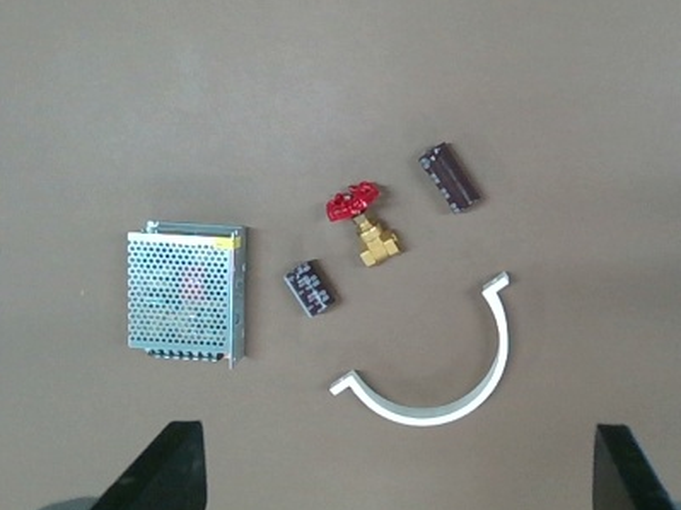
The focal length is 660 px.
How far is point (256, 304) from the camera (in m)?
0.64
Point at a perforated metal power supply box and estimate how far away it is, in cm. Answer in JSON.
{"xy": [186, 266], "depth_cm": 60.4}
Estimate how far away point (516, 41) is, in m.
0.61
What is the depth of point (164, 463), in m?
0.13
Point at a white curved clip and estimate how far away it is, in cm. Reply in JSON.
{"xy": [422, 417], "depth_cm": 62.9}
